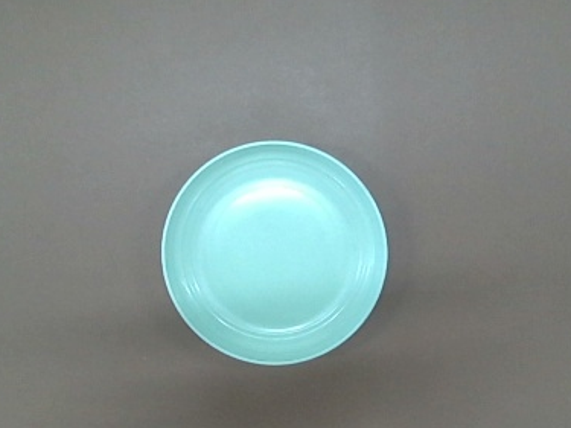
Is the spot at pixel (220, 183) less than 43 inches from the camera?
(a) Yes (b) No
a
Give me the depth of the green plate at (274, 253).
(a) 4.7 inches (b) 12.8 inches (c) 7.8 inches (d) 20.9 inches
d
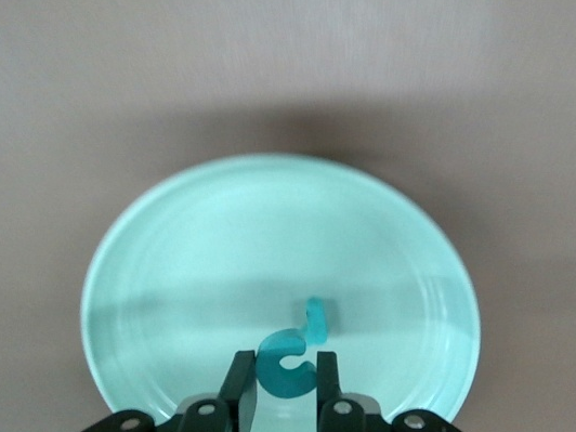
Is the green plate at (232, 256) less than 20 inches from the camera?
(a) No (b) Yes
b
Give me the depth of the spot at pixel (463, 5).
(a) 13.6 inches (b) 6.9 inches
b
